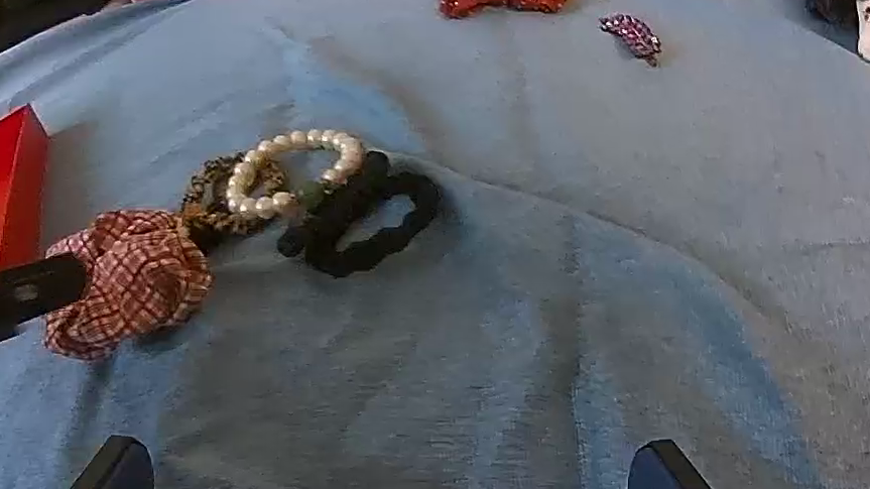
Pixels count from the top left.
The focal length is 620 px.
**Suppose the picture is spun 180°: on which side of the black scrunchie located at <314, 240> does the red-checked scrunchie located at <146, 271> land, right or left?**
Right

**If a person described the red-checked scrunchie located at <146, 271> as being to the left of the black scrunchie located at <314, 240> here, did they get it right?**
Yes

